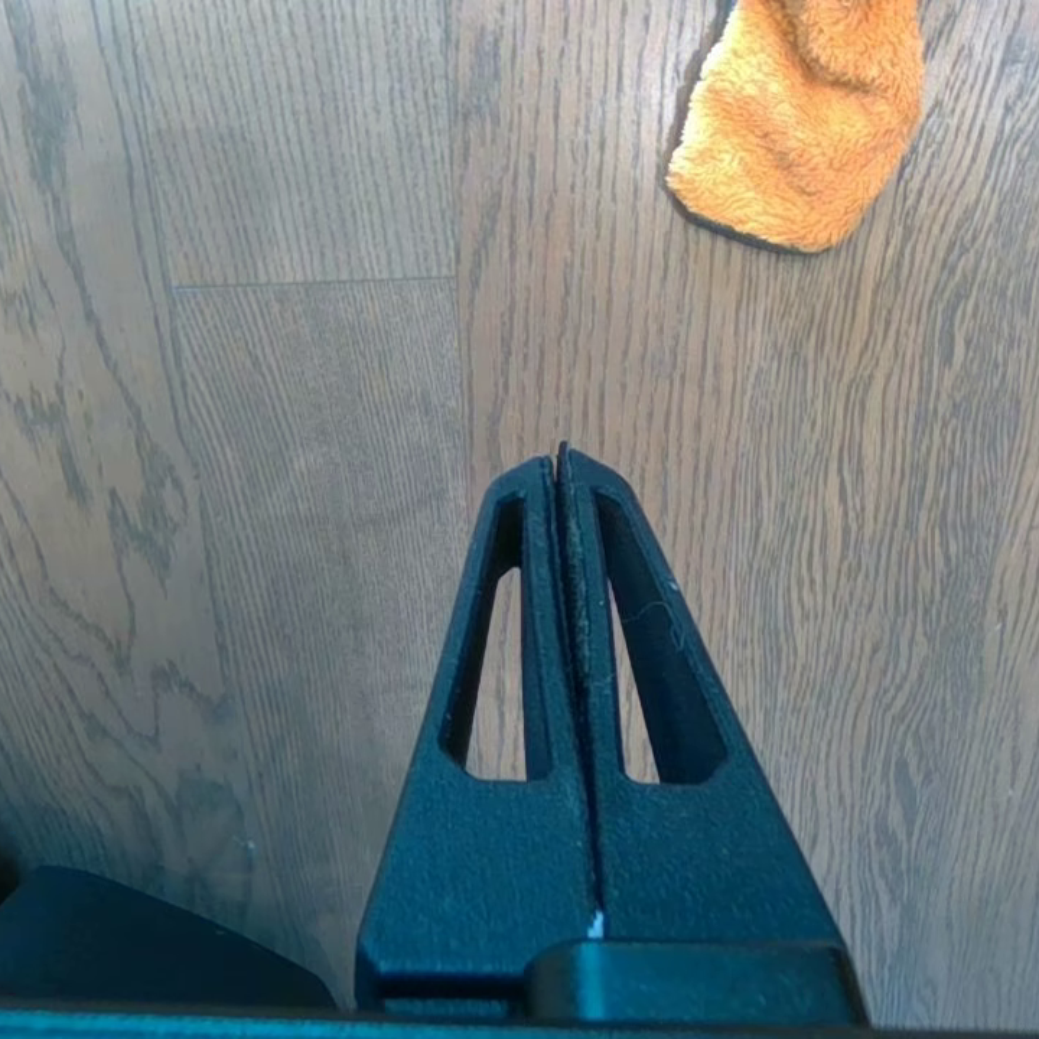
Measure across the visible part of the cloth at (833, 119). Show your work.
Physical span ≈ 8.3 cm
Edge pixels: (701, 77), (908, 143)
Span in the image = √((908 - 701)² + (143 - 77)²) = 217 px
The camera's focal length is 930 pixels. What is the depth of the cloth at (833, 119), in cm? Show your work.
Distance = focal length × physical span / span in the image = 930 × 8.3 / 217 = 35.6 cm
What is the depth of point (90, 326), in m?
0.412
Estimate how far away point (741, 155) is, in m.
0.364
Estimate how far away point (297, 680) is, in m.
0.474
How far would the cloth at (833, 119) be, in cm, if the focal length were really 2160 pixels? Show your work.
Distance = focal length × physical span / span in the image = 2160 × 8.3 / 217 = 82.6 cm
